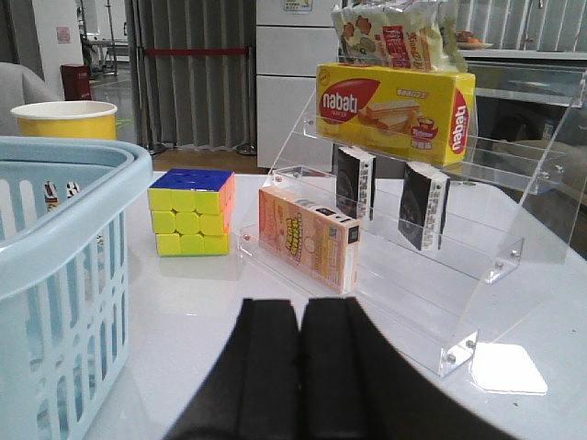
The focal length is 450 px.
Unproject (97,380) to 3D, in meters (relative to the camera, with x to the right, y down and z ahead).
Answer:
(-0.138, 0.113, 0.324)

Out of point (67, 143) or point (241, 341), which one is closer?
point (241, 341)

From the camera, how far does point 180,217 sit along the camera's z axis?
561mm

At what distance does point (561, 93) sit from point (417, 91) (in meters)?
0.128

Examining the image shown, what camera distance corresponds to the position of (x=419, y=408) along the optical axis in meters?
0.074

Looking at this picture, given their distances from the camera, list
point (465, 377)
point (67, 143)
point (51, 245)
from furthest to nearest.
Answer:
point (465, 377) → point (67, 143) → point (51, 245)

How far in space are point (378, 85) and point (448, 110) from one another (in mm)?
89

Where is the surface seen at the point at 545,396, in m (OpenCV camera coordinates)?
(0.205, 0.144, 0.376)

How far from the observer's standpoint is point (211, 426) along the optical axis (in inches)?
2.80

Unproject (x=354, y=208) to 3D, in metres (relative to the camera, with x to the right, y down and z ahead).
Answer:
(0.067, -0.013, 0.500)

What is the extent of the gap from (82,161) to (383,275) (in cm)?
35.2

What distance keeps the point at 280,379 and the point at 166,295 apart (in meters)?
0.441

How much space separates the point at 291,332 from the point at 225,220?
0.492 m

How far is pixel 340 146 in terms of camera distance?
0.567 meters

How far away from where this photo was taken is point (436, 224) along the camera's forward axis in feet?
1.416

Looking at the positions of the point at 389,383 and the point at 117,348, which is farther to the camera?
the point at 117,348

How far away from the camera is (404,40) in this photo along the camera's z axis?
0.499 m

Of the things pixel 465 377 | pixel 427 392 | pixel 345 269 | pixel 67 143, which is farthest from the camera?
pixel 345 269

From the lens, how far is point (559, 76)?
16.26 inches

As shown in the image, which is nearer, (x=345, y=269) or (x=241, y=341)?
(x=241, y=341)

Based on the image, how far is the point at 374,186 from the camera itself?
0.497 meters

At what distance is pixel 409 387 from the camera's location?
0.080 meters

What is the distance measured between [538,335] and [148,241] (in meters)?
0.480
